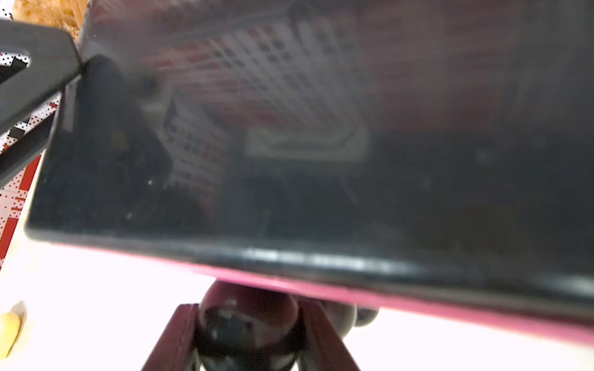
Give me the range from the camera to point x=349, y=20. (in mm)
Around 65 millimetres.
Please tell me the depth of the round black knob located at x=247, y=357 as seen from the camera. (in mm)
Around 73 millimetres.
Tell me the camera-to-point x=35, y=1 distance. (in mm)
Around 352 millimetres.
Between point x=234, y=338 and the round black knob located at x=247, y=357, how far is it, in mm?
Around 5 millimetres.
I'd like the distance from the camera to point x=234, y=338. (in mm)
Around 73 millimetres.
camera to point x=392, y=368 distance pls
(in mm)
Around 217 millimetres.
